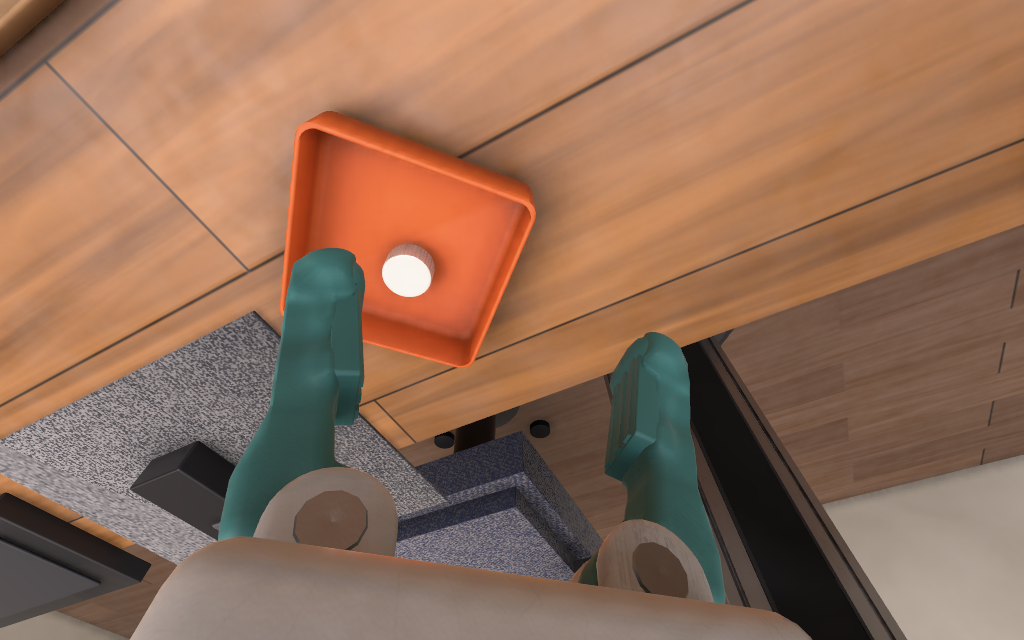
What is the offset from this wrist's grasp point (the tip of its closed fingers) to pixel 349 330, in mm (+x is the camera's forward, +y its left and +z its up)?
(-32, 30, -1)

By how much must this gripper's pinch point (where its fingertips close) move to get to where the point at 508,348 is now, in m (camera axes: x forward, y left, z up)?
(0.220, -0.001, -0.022)

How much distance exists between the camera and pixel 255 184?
0.876ft

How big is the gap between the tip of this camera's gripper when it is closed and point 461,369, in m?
0.24

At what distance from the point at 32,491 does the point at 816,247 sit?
0.74 meters

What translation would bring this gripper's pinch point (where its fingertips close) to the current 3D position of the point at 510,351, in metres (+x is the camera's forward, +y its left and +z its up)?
(0.222, -0.003, -0.024)

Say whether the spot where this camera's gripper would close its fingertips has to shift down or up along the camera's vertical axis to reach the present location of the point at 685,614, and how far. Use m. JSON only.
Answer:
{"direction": "down", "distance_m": 0.032}

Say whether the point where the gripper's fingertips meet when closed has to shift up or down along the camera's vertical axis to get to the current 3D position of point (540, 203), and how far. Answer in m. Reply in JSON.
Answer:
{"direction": "up", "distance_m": 0.074}

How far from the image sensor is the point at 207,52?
0.745 ft

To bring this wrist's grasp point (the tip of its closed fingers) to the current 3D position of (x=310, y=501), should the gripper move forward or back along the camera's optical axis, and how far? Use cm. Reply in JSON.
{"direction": "back", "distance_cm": 6.3}

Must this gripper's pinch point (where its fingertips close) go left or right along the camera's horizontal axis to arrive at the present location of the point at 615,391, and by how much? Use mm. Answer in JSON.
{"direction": "right", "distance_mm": 33}

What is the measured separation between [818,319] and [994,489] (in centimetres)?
112.9

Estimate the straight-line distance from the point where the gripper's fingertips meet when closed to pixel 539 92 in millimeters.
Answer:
172

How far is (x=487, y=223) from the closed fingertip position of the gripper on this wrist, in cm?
16.9

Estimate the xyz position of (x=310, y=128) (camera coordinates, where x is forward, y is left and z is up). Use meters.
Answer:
(0.217, 0.100, 0.095)

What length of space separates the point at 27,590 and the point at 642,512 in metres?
0.78

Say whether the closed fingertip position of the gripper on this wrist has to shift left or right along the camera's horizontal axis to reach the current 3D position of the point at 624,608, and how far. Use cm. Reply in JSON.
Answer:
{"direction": "right", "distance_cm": 1.6}

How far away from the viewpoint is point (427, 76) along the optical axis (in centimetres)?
23.5

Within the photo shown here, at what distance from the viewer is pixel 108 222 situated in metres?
0.28

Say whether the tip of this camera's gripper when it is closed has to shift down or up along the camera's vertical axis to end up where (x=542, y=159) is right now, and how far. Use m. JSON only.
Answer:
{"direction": "up", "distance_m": 0.096}
